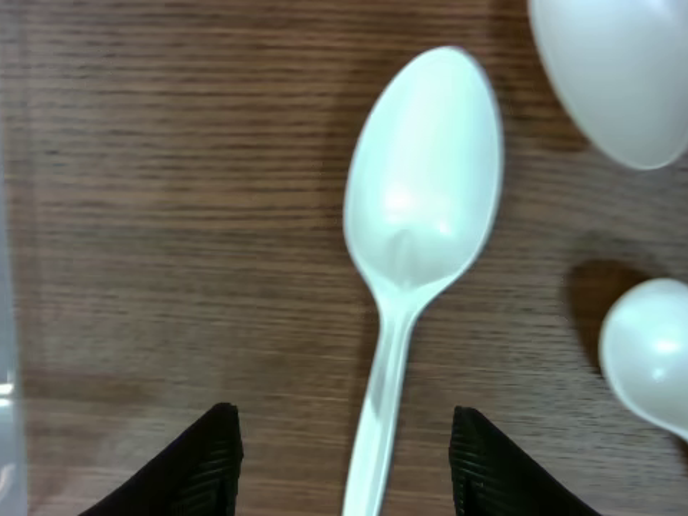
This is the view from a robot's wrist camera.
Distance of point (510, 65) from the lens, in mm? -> 117 mm
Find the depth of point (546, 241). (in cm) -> 12.9 cm
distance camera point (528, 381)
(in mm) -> 142 mm
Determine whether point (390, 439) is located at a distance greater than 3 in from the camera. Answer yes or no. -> Yes
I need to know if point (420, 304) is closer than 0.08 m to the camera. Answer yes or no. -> No
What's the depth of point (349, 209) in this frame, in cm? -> 11.8 cm
